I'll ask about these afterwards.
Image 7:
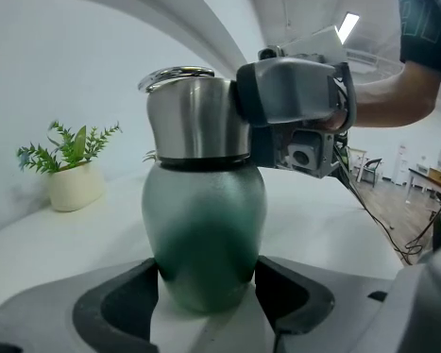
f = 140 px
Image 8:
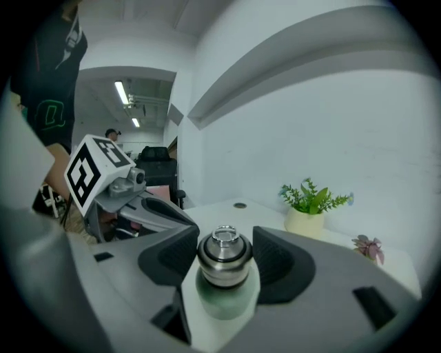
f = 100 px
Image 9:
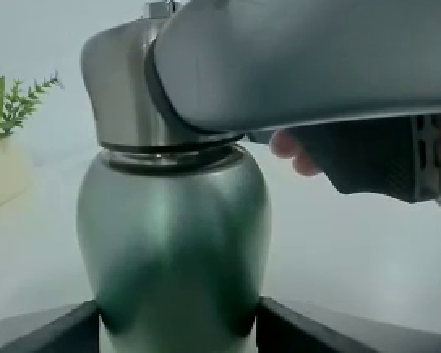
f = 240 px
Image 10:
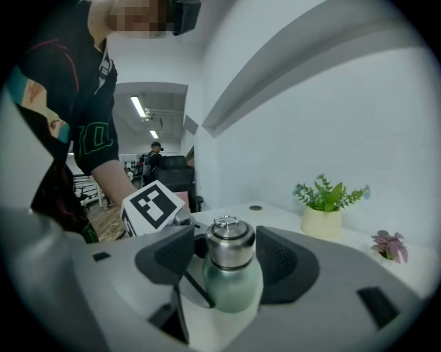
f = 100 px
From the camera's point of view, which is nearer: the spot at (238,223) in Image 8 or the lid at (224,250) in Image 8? The lid at (224,250) in Image 8
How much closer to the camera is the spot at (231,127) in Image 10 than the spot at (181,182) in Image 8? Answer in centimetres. 28.8 cm
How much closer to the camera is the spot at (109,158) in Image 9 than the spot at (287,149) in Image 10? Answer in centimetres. 35.4 cm
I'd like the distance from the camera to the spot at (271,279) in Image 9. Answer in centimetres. Approx. 16.5 cm
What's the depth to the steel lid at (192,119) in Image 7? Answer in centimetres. Approx. 4.9 cm
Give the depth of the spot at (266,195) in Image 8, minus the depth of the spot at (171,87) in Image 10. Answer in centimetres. -60.5 cm
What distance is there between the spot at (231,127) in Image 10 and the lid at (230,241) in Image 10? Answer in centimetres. Approx. 90.1 cm
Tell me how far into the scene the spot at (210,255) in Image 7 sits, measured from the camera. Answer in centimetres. Approx. 5.7 cm
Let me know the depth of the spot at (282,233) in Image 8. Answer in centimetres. Approx. 6.9 cm
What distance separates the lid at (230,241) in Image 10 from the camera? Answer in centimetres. Approx. 8.9 cm
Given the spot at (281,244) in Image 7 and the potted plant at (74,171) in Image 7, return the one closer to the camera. The spot at (281,244) in Image 7
